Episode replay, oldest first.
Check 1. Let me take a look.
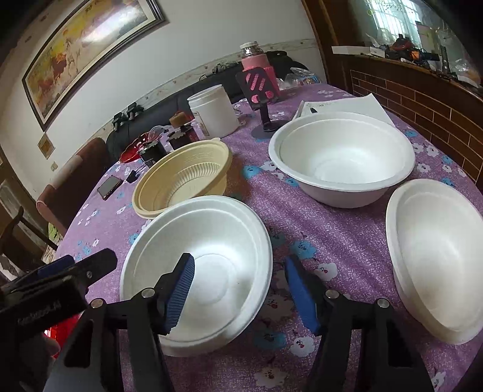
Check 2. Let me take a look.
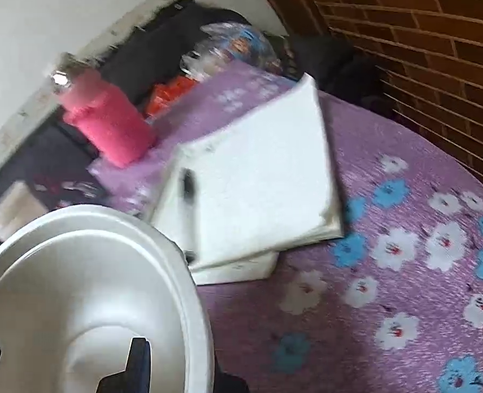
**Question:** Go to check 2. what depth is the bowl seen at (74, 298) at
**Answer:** 0.15 meters

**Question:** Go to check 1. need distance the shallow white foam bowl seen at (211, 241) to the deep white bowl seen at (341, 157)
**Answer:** 0.18 meters

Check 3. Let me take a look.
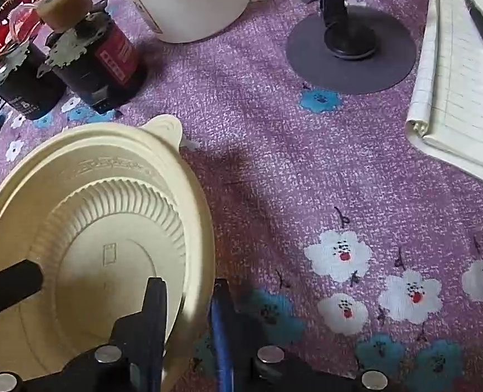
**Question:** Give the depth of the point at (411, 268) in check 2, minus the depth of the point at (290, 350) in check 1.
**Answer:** 0.05 meters

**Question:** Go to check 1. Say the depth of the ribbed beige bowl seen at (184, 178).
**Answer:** 0.29 meters

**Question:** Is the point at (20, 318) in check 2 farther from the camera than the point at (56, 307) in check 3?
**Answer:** No

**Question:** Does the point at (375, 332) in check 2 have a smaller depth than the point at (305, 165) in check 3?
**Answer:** Yes

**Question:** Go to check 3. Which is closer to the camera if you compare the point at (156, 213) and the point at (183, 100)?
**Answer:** The point at (156, 213)

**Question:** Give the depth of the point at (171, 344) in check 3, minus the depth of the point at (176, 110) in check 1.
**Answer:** -1.13 meters

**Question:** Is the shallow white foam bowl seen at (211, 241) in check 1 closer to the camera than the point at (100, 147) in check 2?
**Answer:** Yes

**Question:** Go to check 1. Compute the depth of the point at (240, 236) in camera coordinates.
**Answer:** 0.15 meters

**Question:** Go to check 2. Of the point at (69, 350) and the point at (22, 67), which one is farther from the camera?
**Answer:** The point at (22, 67)

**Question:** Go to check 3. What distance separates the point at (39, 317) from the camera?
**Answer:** 0.15 meters

